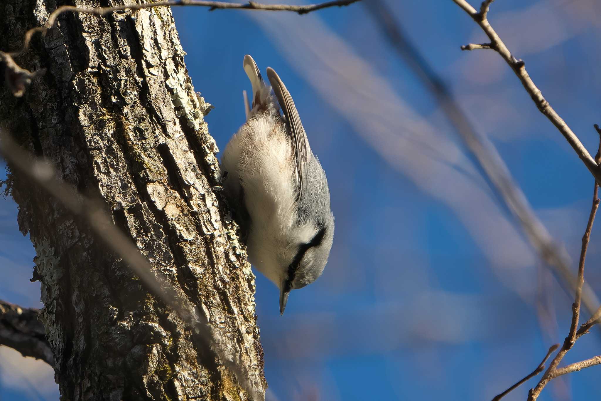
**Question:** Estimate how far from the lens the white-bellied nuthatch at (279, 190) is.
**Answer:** roughly 34.8 centimetres

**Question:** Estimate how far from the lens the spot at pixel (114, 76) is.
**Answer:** roughly 28.3 centimetres

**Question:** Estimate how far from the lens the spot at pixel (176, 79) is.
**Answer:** roughly 29.9 centimetres

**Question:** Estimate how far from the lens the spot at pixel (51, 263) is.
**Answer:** roughly 27.7 centimetres

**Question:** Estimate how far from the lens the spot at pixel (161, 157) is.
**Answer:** roughly 28.6 centimetres

